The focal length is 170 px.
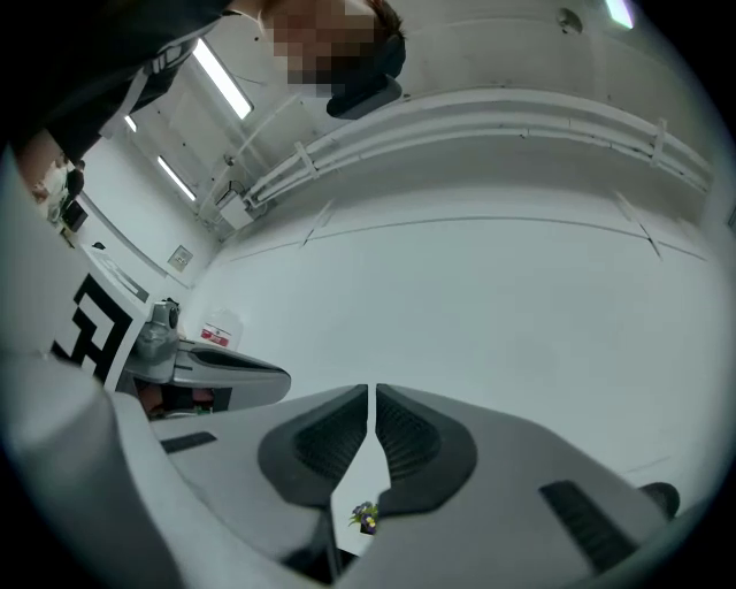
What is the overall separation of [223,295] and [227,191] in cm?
191.8

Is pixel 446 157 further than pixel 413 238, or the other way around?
pixel 446 157

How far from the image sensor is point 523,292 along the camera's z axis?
0.545 meters

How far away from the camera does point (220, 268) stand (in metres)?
2.366

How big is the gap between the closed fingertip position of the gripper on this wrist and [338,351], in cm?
64.5

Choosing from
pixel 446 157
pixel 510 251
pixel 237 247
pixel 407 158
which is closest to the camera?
pixel 510 251

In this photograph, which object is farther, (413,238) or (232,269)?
(232,269)

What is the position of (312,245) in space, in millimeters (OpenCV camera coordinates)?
(-494, -445, 1385)

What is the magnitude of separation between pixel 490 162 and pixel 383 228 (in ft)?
4.688

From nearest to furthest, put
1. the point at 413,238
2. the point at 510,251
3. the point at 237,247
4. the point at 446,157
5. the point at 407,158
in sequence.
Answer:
1. the point at 510,251
2. the point at 413,238
3. the point at 446,157
4. the point at 407,158
5. the point at 237,247

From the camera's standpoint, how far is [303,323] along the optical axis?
0.891 m

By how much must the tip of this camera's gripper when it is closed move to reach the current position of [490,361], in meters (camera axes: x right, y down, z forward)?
(0.392, 0.151, 0.367)

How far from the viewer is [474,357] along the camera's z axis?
0.503m

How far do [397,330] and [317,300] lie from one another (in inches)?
19.79

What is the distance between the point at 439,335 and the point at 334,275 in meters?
0.696

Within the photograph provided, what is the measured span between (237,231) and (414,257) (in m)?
4.417

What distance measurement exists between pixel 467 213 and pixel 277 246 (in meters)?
1.785

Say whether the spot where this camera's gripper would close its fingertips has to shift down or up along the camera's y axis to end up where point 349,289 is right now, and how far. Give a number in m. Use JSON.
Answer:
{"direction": "up", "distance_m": 0.100}

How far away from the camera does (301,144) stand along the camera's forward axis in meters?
1.250

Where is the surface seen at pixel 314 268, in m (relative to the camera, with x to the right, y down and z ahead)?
(-0.390, -0.206, 1.158)

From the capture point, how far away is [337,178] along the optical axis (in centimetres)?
248.3

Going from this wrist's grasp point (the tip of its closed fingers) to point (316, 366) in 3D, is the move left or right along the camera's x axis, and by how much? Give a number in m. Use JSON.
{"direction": "left", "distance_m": 0.228}

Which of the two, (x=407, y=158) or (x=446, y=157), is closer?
(x=446, y=157)

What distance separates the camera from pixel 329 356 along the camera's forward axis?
716 millimetres

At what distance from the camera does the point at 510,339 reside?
482 millimetres

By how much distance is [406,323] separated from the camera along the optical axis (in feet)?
2.205

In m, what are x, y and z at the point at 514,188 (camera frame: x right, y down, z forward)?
(1.055, -0.809, 0.918)
